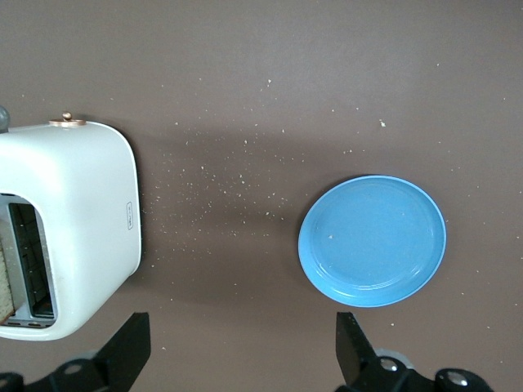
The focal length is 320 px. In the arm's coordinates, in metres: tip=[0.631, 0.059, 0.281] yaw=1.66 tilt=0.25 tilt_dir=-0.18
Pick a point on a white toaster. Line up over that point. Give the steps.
White toaster: at (71, 240)
Going straight down, the gripper lands at: (270, 177)
Error right in the image ≈ -0.187 m
Error up in the image ≈ -0.021 m
Image right, in the arm's axes = (cos(yaw), sin(yaw)) = (cos(1.66), sin(1.66)) = (-0.089, 0.996)
Image up, in the arm's axes = (-sin(yaw), cos(yaw)) = (-0.996, -0.089)
Move = error right · image right + error up · image up = -0.187 · (-0.089, 0.996) + (-0.021) · (-0.996, -0.089) = (0.038, -0.184) m
Target = tip + move = (0.631, 0.059) + (0.038, -0.184) = (0.669, -0.125) m
Distance to move = √(0.038² + (-0.184)²) = 0.188 m
Lined up to begin with (within 0.02 m)? 0.188 ≥ 0.02, so no
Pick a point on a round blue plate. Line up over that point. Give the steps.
Round blue plate: at (373, 234)
Going straight down, the gripper lands at: (270, 177)
Error right in the image ≈ 0.144 m
Error up in the image ≈ -0.082 m
Image right, in the arm's axes = (cos(yaw), sin(yaw)) = (cos(1.66), sin(1.66)) = (-0.089, 0.996)
Image up, in the arm's axes = (-sin(yaw), cos(yaw)) = (-0.996, -0.089)
Move = error right · image right + error up · image up = 0.144 · (-0.089, 0.996) + (-0.082) · (-0.996, -0.089) = (0.069, 0.151) m
Target = tip + move = (0.631, 0.059) + (0.069, 0.151) = (0.700, 0.210) m
Distance to move = √(0.069² + 0.151²) = 0.166 m
Lined up to begin with (within 0.02 m)? 0.166 ≥ 0.02, so no
